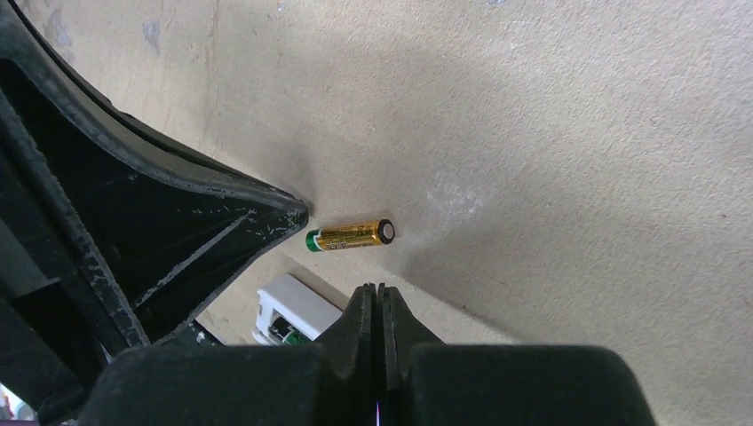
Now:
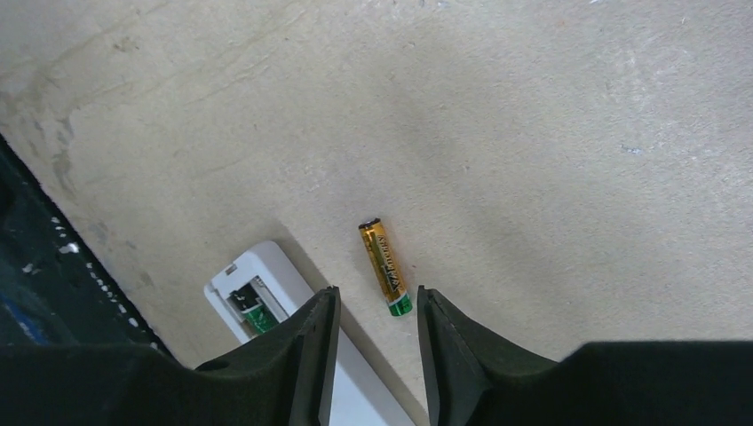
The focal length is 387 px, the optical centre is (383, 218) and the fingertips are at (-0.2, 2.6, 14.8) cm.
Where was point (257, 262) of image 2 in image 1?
[268, 296]
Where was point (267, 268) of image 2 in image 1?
[280, 302]
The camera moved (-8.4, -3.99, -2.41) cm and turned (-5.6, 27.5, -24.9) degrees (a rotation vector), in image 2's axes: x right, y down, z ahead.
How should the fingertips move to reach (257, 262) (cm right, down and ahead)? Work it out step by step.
Same point in image 1: (268, 296)
Lens distortion: small
With the camera's turn undone = (268, 296) rotated by (5.6, -27.5, 24.9) degrees = (-7, 154)
Parallax in x = -7 − 257 = -264 px
Pixels from centre = -7 − 383 = -390 px
Depth = (focal length × move right − pixels from centre × move ahead) / parallax = (387 × (-8.4) − (-390) × (-2.41)) / (-264) = (-3250.8 − 939.9) / (-264) = -4190.7 / (-264) = 15.9 cm
Right of the camera = (x − centre x) × depth / focal length = (257 − 383) × 15.9 / 387 = -5.2 cm
Down from the camera = (y − centre y) × depth / focal length = (262 − 218) × 15.9 / 387 = 1.8 cm
Offset = (right, down, depth) − fingertips = (-5.2, 1.8, 15.9) − (-0.2, 2.6, 14.8) = (-5.0, -0.8, 1.1) cm
Is that point where the fingertips would close? no
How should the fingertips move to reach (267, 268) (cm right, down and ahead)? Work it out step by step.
Same point in image 1: (280, 302)
Lens distortion: small
With the camera's turn undone = (280, 302) rotated by (5.6, -27.5, 24.9) degrees = (10, 169)
Parallax in x = 10 − 267 = -257 px
Pixels from centre = 10 − 383 = -373 px
Depth = (focal length × move right − pixels from centre × move ahead) / parallax = (387 × (-8.4) − (-373) × (-2.41)) / (-257) = (-3250.8 − 898.93) / (-257) = -4149.73 / (-257) = 16.1 cm
Right of the camera = (x − centre x) × depth / focal length = (267 − 383) × 16.1 / 387 = -4.8 cm
Down from the camera = (y − centre y) × depth / focal length = (268 − 218) × 16.1 / 387 = 2.1 cm
Offset = (right, down, depth) − fingertips = (-4.8, 2.1, 16.1) − (-0.2, 2.6, 14.8) = (-4.6, -0.5, 1.3) cm
Is that point where the fingertips would close? maybe
